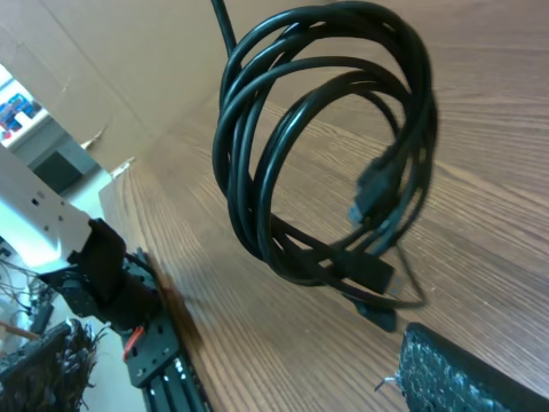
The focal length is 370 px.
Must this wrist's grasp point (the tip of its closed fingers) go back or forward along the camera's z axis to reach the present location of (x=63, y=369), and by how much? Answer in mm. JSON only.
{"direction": "back", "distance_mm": 20}

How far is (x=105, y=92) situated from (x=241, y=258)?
0.639 m

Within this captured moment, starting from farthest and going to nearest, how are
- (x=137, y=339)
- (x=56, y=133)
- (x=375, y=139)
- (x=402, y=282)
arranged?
(x=56, y=133), (x=375, y=139), (x=137, y=339), (x=402, y=282)

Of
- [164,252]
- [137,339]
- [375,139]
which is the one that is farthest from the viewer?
[164,252]

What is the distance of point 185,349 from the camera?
439mm

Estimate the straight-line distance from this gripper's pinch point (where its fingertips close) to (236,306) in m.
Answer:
0.366

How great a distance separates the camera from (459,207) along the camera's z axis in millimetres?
393

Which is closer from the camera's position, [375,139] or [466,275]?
[466,275]

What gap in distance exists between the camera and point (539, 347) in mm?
282

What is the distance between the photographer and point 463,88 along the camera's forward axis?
0.515 metres

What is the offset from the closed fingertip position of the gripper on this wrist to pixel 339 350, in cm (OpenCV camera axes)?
(6.6, 10.1, 25.6)

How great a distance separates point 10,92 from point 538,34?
385.7 centimetres

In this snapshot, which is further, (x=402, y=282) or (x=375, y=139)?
(x=375, y=139)

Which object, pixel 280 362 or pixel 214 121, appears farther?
pixel 214 121

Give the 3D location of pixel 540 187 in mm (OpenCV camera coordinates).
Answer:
(252, -18, 367)

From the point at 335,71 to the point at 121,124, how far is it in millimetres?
549

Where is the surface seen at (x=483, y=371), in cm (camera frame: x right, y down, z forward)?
(3.8, 3.0, 7.0)

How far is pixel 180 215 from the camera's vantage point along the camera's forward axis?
654 millimetres

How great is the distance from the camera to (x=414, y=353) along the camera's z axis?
0.293ft

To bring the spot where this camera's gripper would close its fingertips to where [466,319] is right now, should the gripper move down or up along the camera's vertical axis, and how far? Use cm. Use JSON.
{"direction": "down", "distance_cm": 6.0}

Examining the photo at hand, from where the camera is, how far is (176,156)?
0.842 meters

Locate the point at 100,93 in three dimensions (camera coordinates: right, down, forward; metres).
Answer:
(-0.429, -0.276, 0.878)

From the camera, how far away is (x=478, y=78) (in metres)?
0.516

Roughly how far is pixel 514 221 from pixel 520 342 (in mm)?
117

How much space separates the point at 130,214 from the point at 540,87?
27.70 inches

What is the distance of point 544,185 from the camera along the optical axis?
36.6cm

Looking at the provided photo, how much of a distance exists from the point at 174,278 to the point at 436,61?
52.4cm
